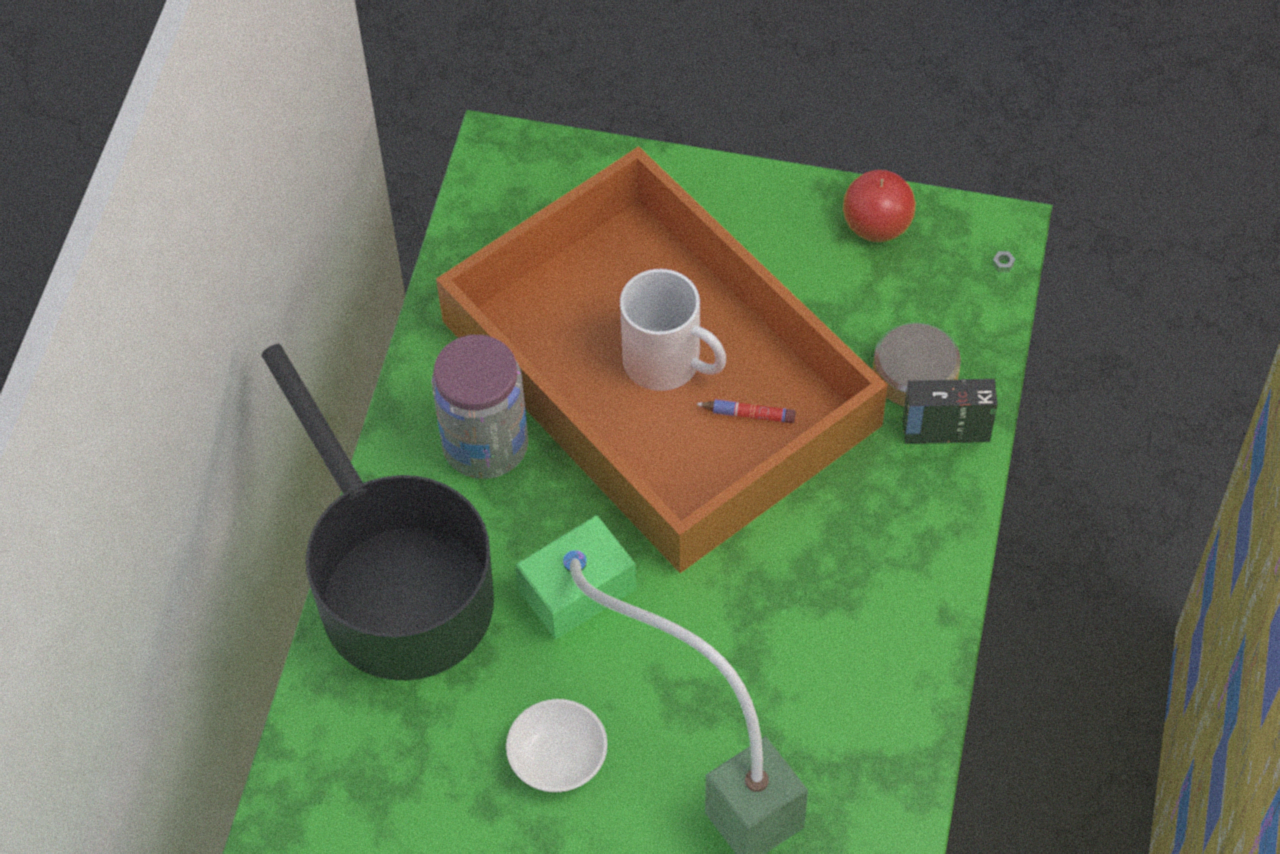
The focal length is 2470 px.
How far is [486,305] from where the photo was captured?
2.53 meters

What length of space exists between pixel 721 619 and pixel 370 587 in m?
0.34

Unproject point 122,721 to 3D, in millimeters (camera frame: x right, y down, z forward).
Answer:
(-468, 266, 2233)

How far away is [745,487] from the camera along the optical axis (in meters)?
2.32

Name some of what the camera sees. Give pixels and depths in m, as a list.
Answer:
- nut [1005, 257]: 2.543 m
- bowl [556, 745]: 2.264 m

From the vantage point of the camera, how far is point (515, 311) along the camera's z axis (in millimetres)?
2522

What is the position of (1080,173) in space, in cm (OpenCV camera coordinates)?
(66.1, -38.1, 370.6)

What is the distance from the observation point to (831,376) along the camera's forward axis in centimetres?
244.9

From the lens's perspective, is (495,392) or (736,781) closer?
(736,781)

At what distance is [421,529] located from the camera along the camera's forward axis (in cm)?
238.7

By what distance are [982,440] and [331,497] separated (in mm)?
808

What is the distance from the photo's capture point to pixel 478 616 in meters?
2.28

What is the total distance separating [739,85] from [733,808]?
1.88m

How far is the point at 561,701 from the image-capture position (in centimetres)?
226.6

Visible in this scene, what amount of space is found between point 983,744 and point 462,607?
3.867 ft

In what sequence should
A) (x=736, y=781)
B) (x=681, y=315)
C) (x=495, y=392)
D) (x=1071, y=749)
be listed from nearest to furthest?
(x=736, y=781) < (x=495, y=392) < (x=681, y=315) < (x=1071, y=749)

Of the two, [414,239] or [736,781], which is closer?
[736,781]

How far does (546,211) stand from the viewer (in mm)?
2498
